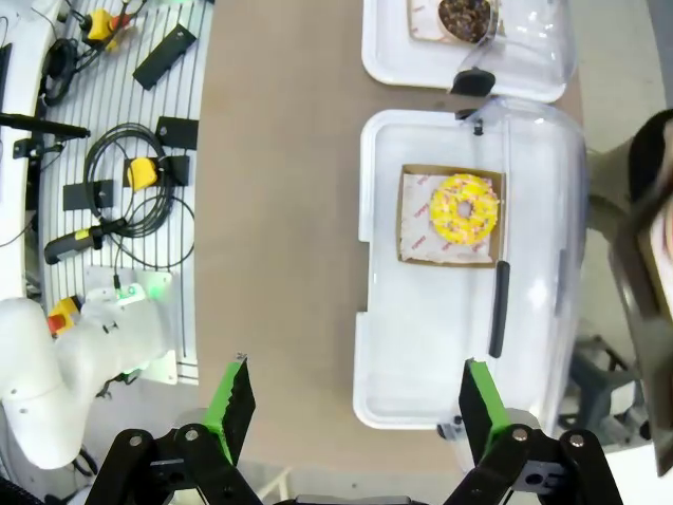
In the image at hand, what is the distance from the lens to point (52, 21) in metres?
0.621

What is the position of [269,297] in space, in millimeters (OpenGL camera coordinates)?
(-98, -66, -558)

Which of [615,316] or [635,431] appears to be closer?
[635,431]

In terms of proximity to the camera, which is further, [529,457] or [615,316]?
[615,316]

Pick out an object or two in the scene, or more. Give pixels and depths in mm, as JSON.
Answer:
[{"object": "yellow donut", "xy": [466, 208], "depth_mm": 490}]

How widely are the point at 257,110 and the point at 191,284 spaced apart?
0.371 m

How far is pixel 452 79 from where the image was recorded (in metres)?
0.479

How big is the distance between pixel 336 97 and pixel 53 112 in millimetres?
712

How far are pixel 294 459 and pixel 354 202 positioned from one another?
0.436m

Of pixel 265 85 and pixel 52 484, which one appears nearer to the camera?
pixel 265 85

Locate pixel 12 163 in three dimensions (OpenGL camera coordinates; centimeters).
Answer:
(-77.1, 21.9, -65.9)

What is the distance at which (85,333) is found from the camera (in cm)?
51.6

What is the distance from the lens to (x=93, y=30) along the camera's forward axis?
0.603 metres

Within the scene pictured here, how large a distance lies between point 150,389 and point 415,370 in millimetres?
1488

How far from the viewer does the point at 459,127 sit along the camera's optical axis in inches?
19.18

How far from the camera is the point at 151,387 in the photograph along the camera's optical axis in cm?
155.9

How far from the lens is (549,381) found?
0.516m

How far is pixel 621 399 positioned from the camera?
0.999 m
